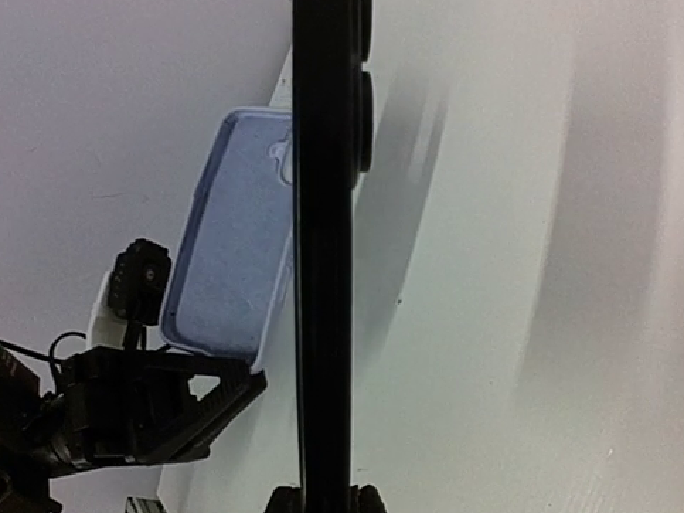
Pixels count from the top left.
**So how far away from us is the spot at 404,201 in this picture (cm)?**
35.2 cm

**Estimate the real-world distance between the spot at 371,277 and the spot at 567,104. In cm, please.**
18.2 cm

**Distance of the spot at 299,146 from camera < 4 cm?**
no

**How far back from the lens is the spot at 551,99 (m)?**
0.270 m

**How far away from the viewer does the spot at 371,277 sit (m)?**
0.357 m

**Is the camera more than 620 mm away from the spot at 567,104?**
no

